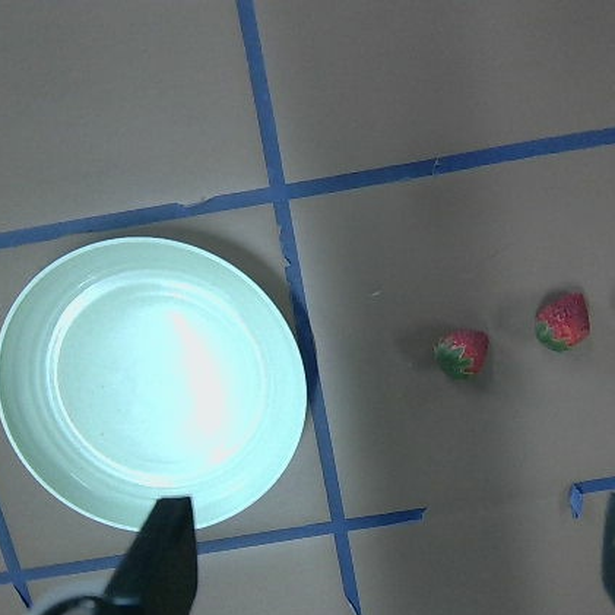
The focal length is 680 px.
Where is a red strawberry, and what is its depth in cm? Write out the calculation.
Position in the image: (459, 349)
Opposite edges: (434, 353), (485, 353)
Size in pixels = 485 - 434 = 51 px
Physical size ≈ 3.2 cm
Distance from the camera = focal length · physical size / size in pixels = 680 · 3.2 / 51 = 42.7 cm
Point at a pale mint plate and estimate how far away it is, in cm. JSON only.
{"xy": [151, 379], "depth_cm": 45.2}
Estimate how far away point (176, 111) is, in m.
0.411
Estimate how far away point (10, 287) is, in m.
0.438
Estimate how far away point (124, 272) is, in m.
0.426
